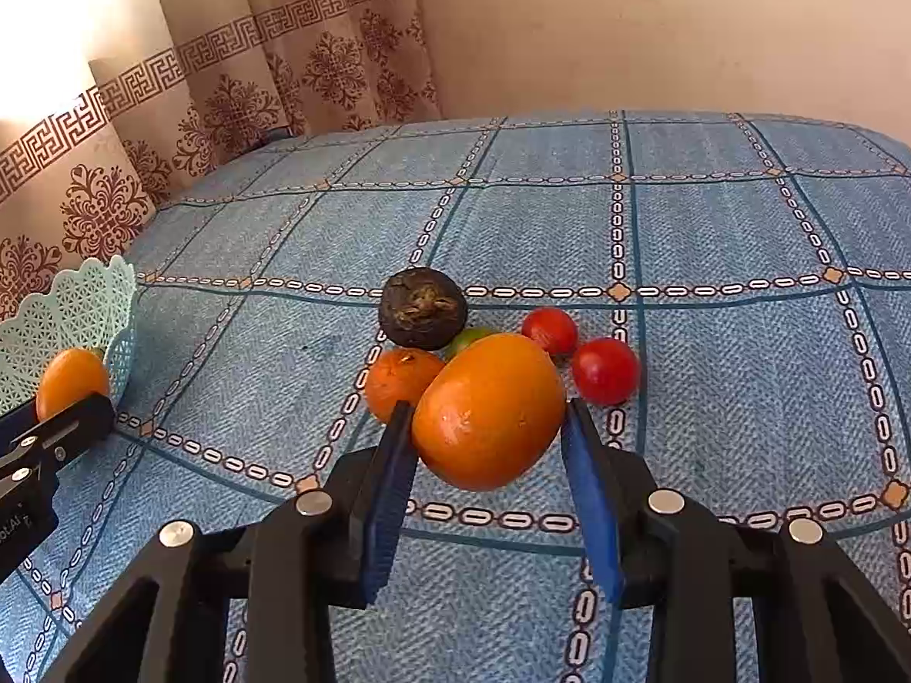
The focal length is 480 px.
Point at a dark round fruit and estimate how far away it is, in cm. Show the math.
Position in the image: (423, 309)
Edge pixels: (380, 302), (467, 315)
Size in pixels = sqrt((467 - 380)^2 + (315 - 302)^2) = 88 px
Physical size: about 4.0 cm
Distance from the camera = focal length * physical size / size in pixels = 480 * 4.0 / 88 = 21.8 cm
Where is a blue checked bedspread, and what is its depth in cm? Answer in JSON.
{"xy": [851, 359], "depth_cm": 17.8}
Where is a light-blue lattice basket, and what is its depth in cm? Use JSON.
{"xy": [85, 309], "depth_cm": 28.4}
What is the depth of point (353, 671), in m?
0.12
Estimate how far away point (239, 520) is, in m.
0.18
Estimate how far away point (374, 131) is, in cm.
52.9
